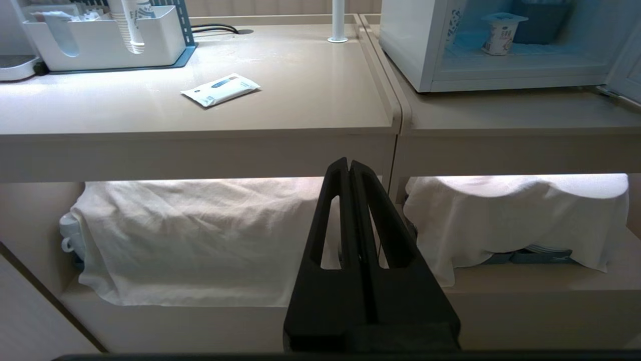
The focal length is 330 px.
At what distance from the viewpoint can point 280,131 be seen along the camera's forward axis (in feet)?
1.712

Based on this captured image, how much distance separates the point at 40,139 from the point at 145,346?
29.40 inches

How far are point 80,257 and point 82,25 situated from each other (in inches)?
23.37

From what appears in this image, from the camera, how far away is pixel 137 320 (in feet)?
2.939

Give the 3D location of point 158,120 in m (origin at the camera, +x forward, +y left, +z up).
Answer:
(0.549, 0.269, 0.108)

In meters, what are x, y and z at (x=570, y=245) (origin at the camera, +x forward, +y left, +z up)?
(0.842, -0.656, -0.160)

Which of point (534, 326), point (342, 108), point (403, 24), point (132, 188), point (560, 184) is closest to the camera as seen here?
point (342, 108)

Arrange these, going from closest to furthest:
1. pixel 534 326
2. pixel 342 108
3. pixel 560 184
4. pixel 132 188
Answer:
pixel 342 108 → pixel 560 184 → pixel 132 188 → pixel 534 326

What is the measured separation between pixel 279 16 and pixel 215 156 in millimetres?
695

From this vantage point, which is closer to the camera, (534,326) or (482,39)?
(482,39)

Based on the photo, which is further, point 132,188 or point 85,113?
point 132,188

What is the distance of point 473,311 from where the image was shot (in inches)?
35.42

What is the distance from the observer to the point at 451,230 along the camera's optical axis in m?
0.818

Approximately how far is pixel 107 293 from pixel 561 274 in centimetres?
121.3

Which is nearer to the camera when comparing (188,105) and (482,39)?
(188,105)

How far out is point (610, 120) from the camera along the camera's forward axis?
1.762 feet

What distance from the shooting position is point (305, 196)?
2.641ft

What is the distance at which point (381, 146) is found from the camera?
0.549m

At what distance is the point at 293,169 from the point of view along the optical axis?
571mm

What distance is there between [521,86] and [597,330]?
875mm

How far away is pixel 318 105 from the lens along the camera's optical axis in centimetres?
58.5

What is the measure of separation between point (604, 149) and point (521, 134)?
0.159m

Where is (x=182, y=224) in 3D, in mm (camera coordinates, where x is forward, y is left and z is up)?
(828, 348, -102)
